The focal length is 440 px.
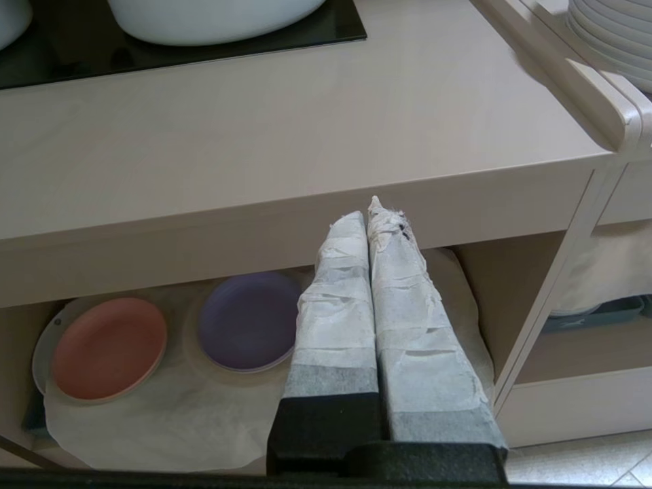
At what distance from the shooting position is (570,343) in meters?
0.743

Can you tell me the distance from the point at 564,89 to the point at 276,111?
10.70 inches

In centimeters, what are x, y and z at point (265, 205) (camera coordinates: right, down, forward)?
(-4.8, -3.1, 34.7)

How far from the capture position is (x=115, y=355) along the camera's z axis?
741mm

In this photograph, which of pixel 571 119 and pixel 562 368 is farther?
pixel 562 368

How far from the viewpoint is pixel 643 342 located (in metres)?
0.743

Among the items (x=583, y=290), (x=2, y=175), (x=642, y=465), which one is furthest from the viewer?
(x=642, y=465)

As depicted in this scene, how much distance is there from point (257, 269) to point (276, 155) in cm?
10.3

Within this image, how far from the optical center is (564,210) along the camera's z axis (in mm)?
399

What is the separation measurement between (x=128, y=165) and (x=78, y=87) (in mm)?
198

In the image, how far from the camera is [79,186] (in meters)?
0.382

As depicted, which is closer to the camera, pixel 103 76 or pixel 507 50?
pixel 507 50

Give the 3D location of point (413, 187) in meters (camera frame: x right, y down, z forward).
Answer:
(0.069, -0.045, 0.347)

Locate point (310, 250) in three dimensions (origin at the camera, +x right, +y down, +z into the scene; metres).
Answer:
(-0.014, 0.005, 0.382)

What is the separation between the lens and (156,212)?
1.147 ft

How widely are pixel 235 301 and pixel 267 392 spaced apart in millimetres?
176

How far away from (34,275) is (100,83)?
0.834 ft

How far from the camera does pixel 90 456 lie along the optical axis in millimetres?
715

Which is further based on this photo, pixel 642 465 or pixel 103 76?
pixel 642 465

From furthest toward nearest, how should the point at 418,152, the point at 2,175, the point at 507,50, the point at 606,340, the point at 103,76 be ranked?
1. the point at 606,340
2. the point at 103,76
3. the point at 507,50
4. the point at 2,175
5. the point at 418,152

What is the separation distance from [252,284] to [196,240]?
0.423 m

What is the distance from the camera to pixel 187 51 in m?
0.544

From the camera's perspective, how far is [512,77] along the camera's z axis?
0.429 meters
